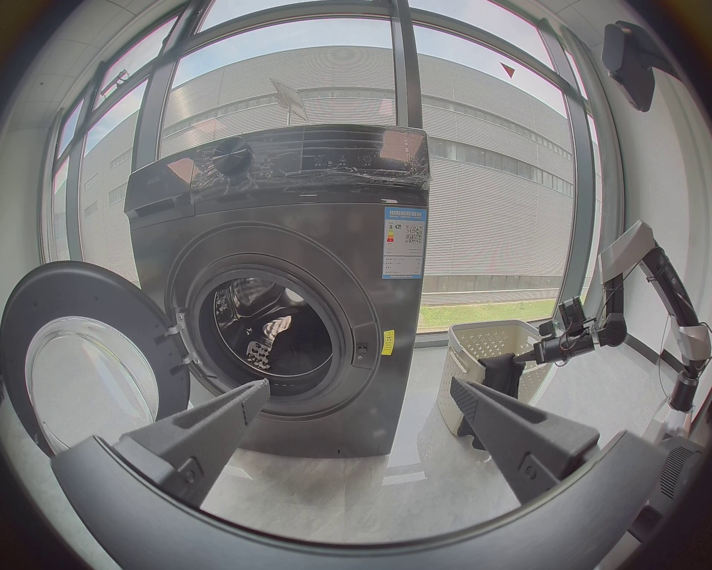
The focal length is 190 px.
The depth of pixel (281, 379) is 45.0 cm.
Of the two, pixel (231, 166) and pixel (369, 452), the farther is pixel (369, 452).
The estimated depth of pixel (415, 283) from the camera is 31.0 cm.
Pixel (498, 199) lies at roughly 86.2 cm from the camera.
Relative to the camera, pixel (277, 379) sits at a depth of 44.8 cm.
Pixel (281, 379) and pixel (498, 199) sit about 128.7 cm from each other.
